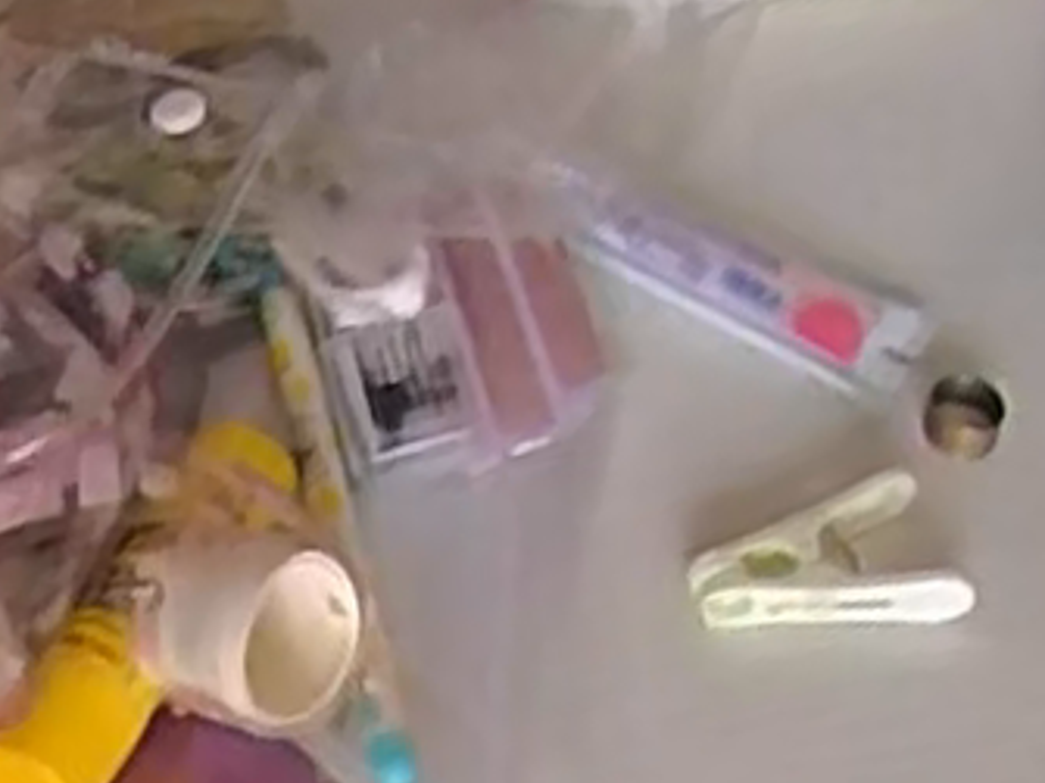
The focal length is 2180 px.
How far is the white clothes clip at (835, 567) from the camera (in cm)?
47.0
